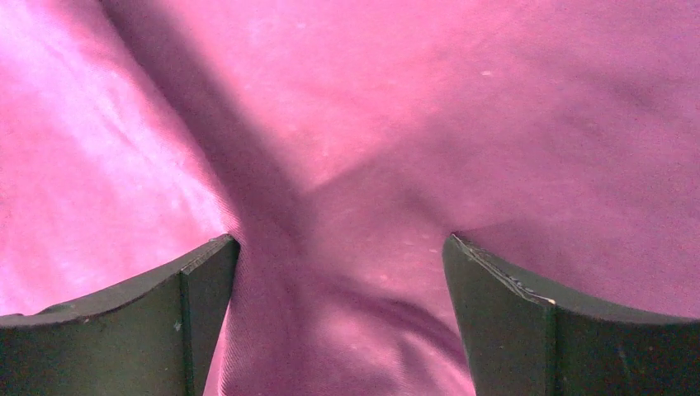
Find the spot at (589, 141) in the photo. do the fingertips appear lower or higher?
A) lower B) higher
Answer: A
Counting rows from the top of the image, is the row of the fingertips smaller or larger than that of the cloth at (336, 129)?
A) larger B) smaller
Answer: A
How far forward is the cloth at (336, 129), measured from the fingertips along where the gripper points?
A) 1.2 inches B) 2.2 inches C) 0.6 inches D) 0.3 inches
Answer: A
